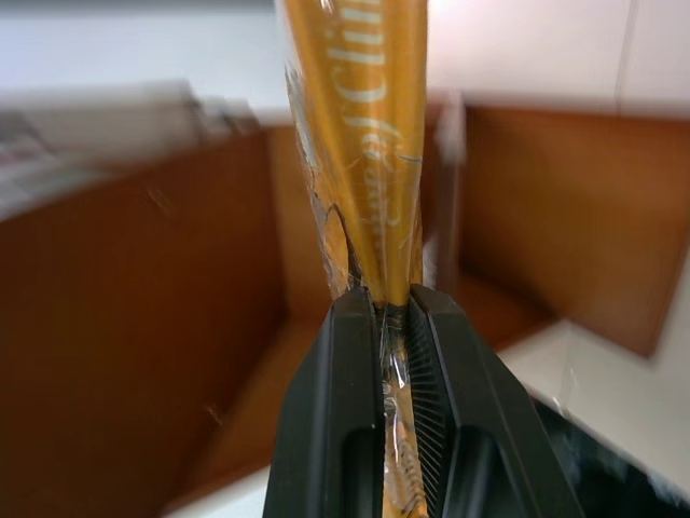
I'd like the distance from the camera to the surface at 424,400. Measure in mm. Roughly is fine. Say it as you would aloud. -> seventy-three millimetres
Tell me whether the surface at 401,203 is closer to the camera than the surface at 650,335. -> yep
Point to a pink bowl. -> no pink bowl in view
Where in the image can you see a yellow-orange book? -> 360,163
